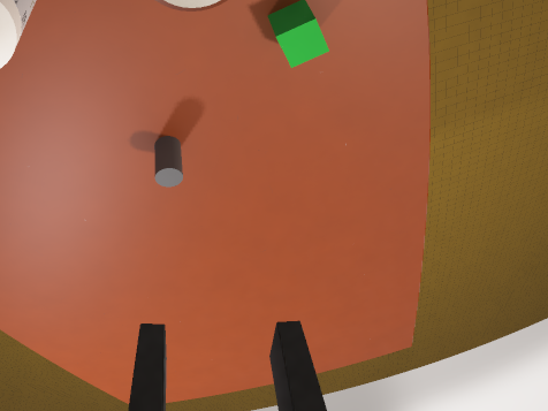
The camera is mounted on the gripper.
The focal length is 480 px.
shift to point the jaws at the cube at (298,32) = Right by 7.6 cm, then up by 0.9 cm
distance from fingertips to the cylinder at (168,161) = 31.4 cm
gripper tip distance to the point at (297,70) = 32.5 cm
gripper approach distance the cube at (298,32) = 26.2 cm
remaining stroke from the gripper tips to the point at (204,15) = 29.1 cm
